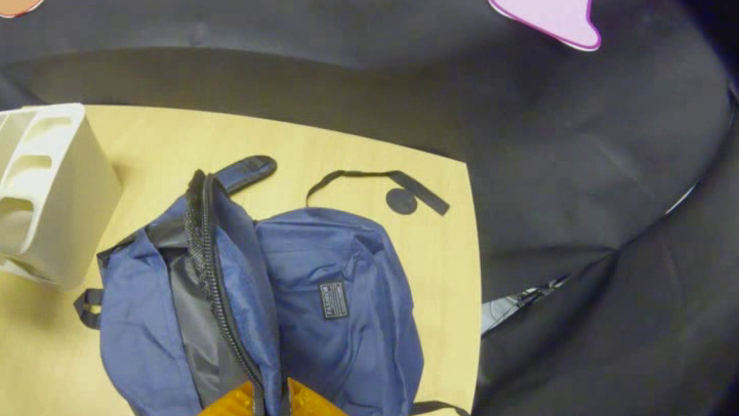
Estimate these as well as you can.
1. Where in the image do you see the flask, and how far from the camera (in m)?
No flask in view, so I can't say.
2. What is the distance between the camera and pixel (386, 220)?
0.560 m
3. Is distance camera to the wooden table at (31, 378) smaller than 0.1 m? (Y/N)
N
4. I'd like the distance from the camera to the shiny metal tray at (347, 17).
The camera can't see the shiny metal tray from here.
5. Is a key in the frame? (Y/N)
N
